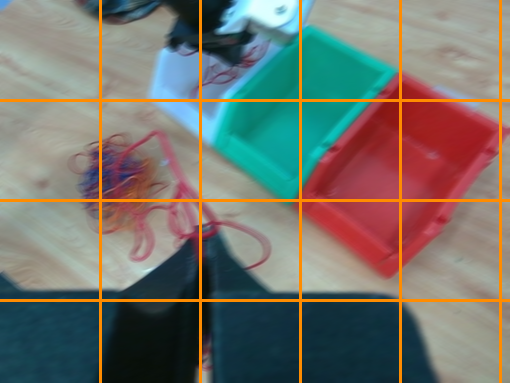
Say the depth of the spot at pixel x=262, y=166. 388mm.
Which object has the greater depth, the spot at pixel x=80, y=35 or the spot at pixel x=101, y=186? The spot at pixel x=80, y=35.
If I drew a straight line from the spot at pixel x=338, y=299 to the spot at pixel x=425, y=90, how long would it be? 396mm.
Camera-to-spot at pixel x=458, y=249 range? 383mm.
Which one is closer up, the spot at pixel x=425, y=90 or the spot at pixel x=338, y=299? The spot at pixel x=338, y=299.
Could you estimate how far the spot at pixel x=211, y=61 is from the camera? 479mm.
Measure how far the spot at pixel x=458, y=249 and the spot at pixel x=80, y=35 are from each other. 630mm.
